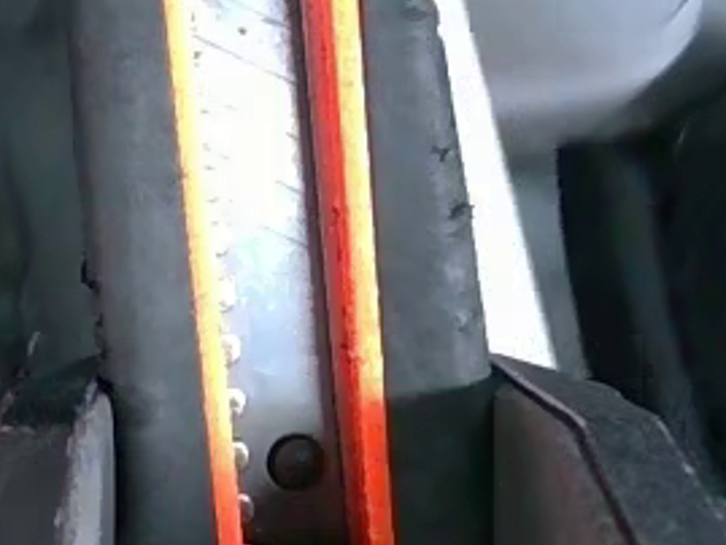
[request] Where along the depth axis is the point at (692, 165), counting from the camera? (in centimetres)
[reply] 40.1cm or so.
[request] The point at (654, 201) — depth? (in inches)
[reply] The depth is 16.3in.
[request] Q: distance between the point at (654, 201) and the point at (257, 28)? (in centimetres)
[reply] About 33.1cm apart.
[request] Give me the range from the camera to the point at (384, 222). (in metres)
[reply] Close to 0.101m.
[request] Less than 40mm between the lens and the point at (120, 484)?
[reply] No
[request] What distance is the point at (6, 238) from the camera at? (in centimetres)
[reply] Maybe 11.8cm.
